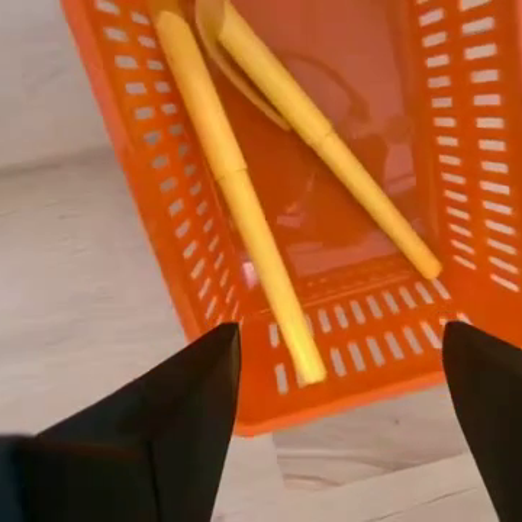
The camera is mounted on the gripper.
Sideways direction to move the gripper toward the yellow marker @ (176, 36)?
=> Left.
Given that the orange tray @ (413, 70) won't move, must the yellow marker @ (176, 36) go left or right to reach it?
=> Right.
Which vertical image direction gets the gripper lined up with the yellow marker @ (176, 36)?
=> Up.
Does 80 mm of forward motion overshoot the orange tray @ (413, 70), in terms of where the gripper's fingertips end up?
=> No.
